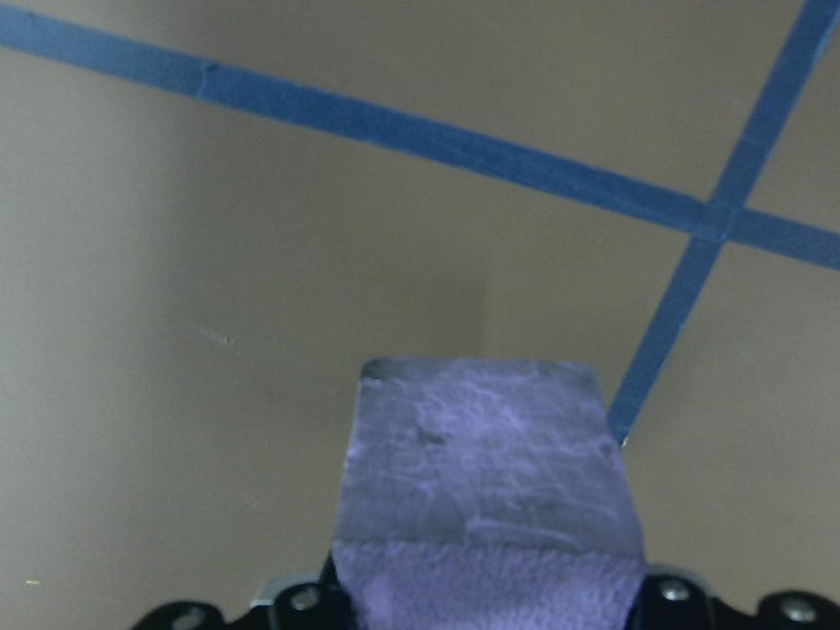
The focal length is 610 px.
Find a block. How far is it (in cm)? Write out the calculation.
Location: (484, 460)
Opposite edges: (340, 494), (630, 494)
Size in the image = 630 - 340 = 290 px
Actual size ≈ 5.8 cm
Distance from the camera = focal length × actual size / size in the image = 610 × 5.8 / 290 = 12.2 cm
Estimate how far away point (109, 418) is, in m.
0.200
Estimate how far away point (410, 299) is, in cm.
18.1
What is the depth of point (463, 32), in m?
0.150
